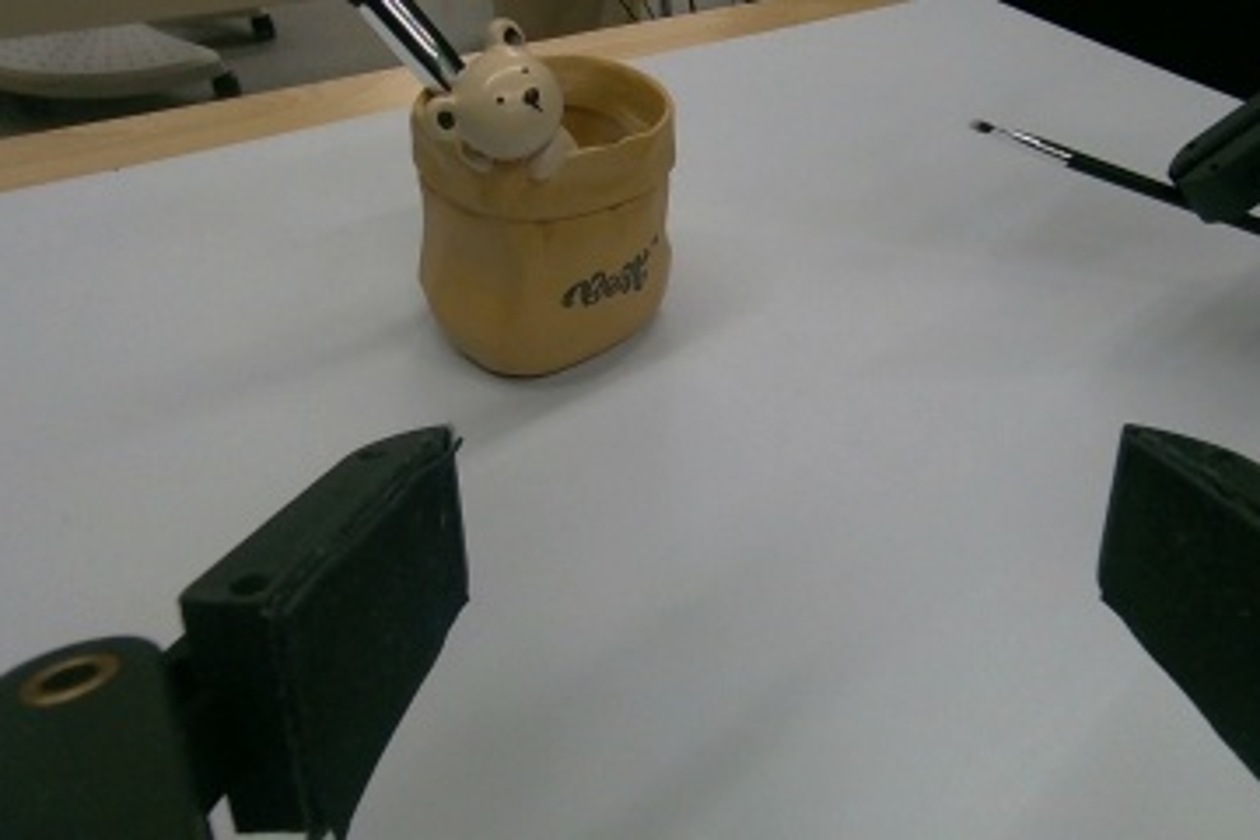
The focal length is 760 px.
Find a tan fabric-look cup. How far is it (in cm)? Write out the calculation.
Position in the image: (547, 253)
Edge pixels: (424, 223), (665, 207)
Span in pixels = sqrt((665 - 424)^2 + (223 - 207)^2) = 242 px
Real span ≈ 7.4 cm
Distance = focal length * real span / span in pixels = 760 * 7.4 / 242 = 23.2 cm
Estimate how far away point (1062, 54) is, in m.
0.526
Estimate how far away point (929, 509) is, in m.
0.231
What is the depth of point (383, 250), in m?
0.297
